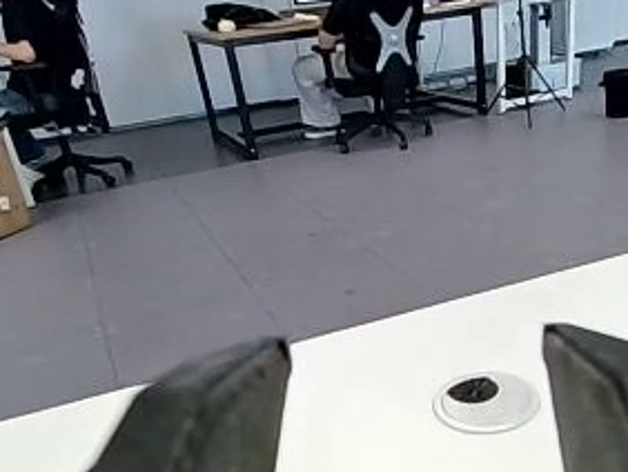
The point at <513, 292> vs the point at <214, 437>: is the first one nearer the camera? No
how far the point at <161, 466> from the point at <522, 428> It's about 33.0 centimetres.
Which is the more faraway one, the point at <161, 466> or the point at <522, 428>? The farther one is the point at <522, 428>.
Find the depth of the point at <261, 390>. Somewhere near 8.5 centimetres.
